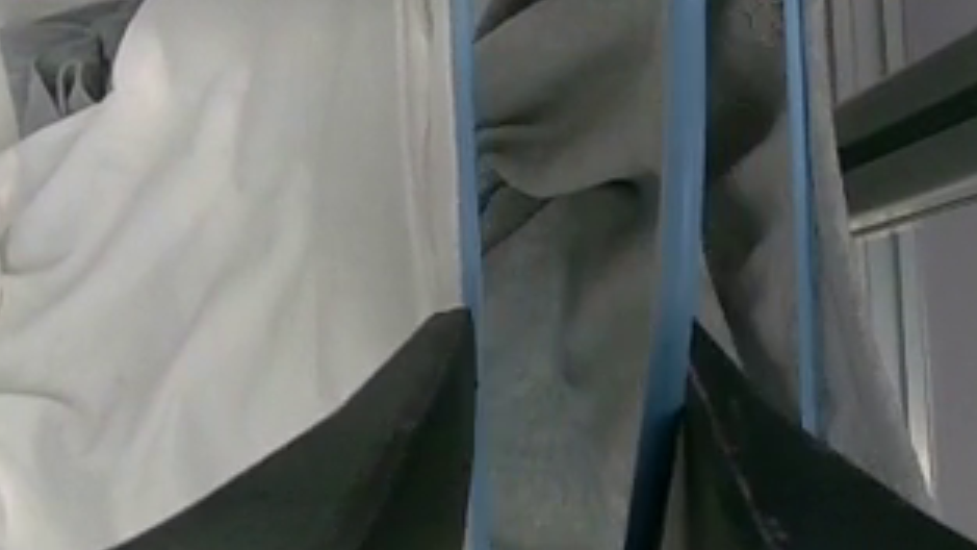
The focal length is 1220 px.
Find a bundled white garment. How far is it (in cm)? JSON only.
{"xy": [198, 257], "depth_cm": 45.8}
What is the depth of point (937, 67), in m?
0.323
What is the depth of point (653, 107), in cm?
31.6
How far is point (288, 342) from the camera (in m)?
0.449
